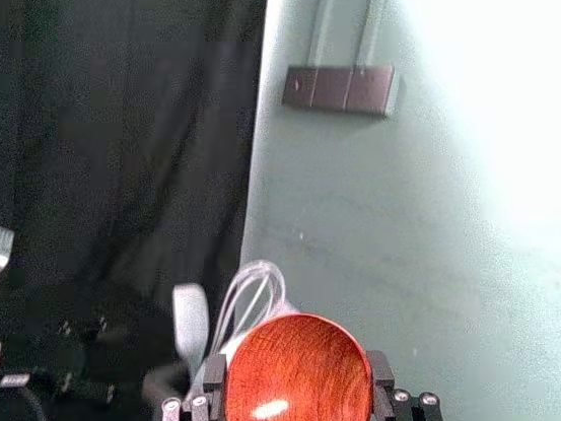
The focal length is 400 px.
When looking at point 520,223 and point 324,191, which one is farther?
point 324,191

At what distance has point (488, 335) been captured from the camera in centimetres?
68.5

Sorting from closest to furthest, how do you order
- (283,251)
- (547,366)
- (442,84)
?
(547,366)
(442,84)
(283,251)

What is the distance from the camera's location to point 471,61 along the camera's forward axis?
70.9 centimetres

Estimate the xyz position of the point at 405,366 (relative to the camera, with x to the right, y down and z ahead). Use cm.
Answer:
(24.4, 30.6, 77.7)

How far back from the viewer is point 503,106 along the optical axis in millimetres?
676

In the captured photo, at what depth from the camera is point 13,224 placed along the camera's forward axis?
2.388 ft

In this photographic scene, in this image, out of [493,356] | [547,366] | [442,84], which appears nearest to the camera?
[547,366]

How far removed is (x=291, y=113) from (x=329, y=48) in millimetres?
164

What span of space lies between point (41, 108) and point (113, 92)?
135mm

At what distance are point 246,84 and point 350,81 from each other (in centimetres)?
25.7

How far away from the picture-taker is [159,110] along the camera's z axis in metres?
0.859

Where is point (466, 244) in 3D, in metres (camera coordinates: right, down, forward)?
(0.327, 0.061, 0.711)

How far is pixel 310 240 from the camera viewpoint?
0.921 metres

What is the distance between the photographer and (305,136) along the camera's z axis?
3.060 ft

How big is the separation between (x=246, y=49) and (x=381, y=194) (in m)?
0.458

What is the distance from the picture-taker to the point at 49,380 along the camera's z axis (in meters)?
0.372

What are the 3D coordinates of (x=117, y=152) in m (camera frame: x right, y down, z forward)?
(-0.340, -0.120, 0.823)

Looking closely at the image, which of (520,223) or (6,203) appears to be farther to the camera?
(6,203)

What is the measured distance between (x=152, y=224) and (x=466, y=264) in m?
0.672

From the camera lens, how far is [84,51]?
2.385 feet

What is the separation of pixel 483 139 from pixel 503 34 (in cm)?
17.3
